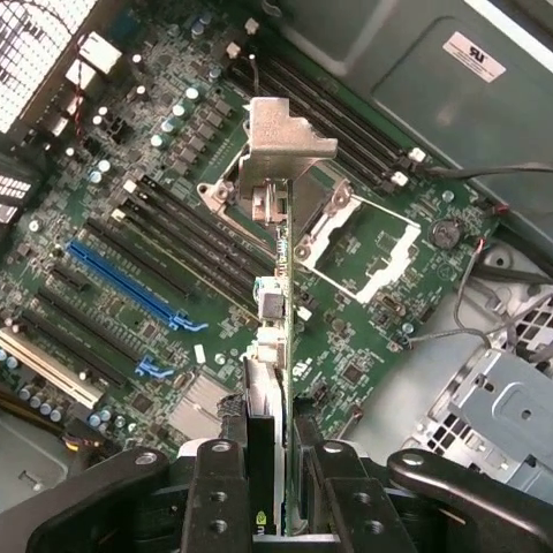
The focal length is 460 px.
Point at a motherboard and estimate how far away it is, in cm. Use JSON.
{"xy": [116, 313], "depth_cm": 33.1}
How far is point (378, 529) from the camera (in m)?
0.075
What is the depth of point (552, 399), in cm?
26.2
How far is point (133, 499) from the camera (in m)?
0.093
